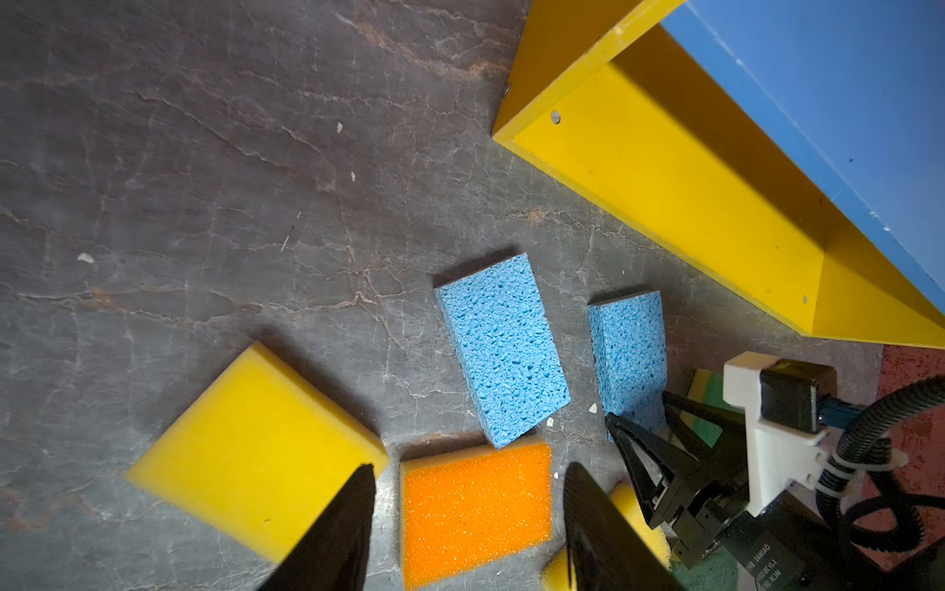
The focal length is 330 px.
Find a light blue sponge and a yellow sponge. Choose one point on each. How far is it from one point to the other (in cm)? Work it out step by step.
Light blue sponge: at (493, 311), depth ≈ 24.4 cm
Yellow sponge: at (254, 460), depth ≈ 16.9 cm
Gap across the image ≈ 14.4 cm
Depth gap = 24.4 - 16.9 = 7.5 cm
Distance = √(gap across the image² + depth gap²) = √(14.4² + 7.5²) = 16.2 cm
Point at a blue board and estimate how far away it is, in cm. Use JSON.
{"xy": [832, 70], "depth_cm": 18.1}
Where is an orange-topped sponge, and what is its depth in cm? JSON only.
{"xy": [474, 495], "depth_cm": 23.1}
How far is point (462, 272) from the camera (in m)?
0.249
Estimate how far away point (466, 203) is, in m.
0.250
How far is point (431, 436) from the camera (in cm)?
23.9
